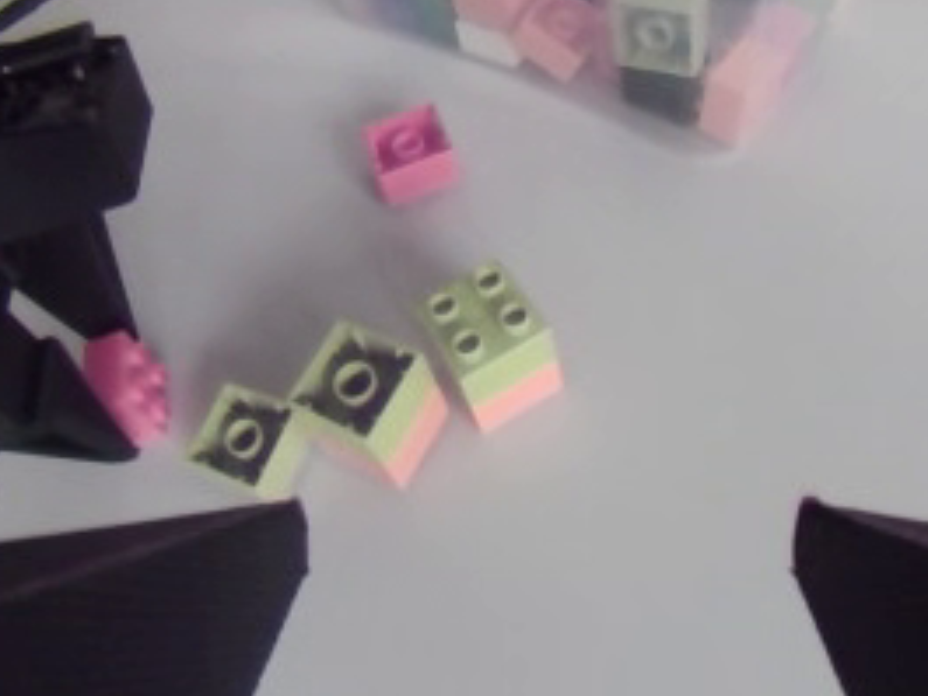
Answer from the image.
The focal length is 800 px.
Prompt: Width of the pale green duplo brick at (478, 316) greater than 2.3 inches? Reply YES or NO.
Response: NO

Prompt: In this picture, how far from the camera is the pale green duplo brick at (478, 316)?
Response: 23.9 centimeters

